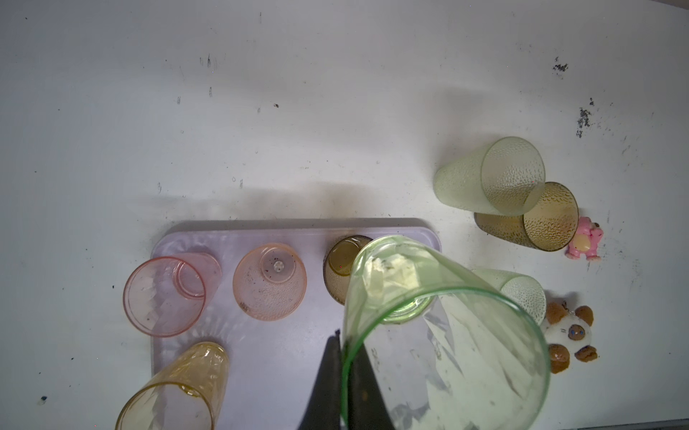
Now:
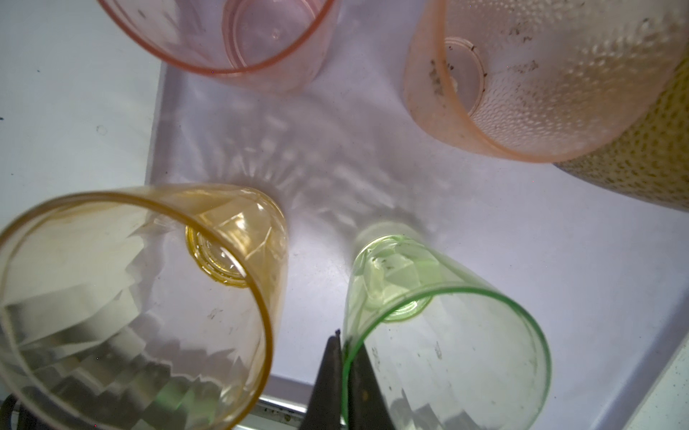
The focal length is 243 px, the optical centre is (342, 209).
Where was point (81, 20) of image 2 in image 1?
[110, 300]
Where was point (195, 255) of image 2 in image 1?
[183, 387]
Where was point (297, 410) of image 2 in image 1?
out of view
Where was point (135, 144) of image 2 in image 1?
[142, 344]
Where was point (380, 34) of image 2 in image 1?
[243, 256]
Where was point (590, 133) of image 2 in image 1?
[297, 300]
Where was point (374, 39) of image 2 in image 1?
[242, 259]
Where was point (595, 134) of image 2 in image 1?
[298, 301]
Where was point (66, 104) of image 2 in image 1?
[106, 339]
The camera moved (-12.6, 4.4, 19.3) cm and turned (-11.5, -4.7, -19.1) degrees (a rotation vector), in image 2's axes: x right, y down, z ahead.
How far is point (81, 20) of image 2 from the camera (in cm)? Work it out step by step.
Match in image 1: (110, 300)
Lens distortion: small, but non-square pixels can throw off triangulation
Estimated depth ≈ 13.1 cm
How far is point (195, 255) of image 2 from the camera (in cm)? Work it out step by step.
Match in image 1: (183, 387)
Lens distortion: small, but non-square pixels can throw off triangulation
Estimated depth ≈ 15.8 cm
